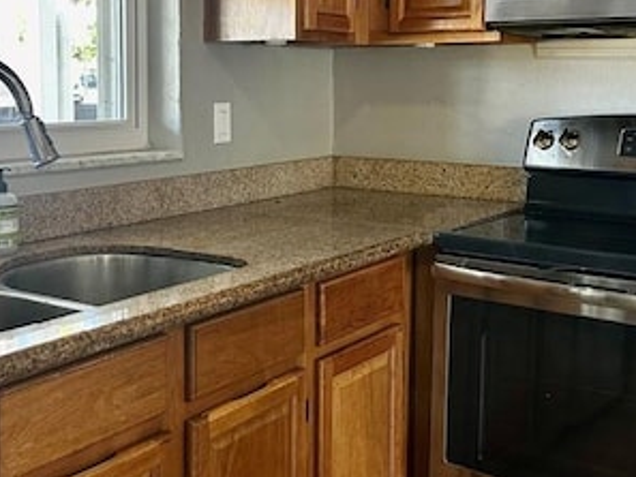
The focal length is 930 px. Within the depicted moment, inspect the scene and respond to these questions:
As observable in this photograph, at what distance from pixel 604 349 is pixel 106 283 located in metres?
1.07

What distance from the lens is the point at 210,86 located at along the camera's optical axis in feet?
8.18

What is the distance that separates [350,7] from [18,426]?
159 centimetres

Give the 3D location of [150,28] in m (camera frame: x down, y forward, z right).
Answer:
(-0.55, 2.37, -0.43)

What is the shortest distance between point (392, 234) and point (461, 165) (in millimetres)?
722

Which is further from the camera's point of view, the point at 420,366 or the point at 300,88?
the point at 300,88

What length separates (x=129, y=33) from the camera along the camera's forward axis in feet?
7.67

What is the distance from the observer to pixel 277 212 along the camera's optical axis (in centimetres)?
248

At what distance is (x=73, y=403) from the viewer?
1.36 meters

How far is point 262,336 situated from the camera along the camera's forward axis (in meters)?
1.76

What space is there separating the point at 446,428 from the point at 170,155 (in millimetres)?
955

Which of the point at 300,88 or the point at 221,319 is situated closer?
the point at 221,319

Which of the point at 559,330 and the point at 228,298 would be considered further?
the point at 559,330

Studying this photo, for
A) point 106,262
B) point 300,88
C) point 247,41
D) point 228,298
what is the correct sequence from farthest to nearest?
point 300,88, point 247,41, point 106,262, point 228,298

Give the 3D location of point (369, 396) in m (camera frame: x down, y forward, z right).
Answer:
(0.35, 2.15, 0.11)

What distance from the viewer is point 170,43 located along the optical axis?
2.37 metres

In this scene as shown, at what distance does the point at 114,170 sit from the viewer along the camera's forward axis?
2222mm

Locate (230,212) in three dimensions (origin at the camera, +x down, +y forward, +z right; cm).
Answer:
(-7, 248, -24)

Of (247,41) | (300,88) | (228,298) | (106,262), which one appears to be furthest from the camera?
(300,88)

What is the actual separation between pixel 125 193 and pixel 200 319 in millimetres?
740

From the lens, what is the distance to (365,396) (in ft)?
6.99

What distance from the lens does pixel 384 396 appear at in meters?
2.21

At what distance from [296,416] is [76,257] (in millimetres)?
568
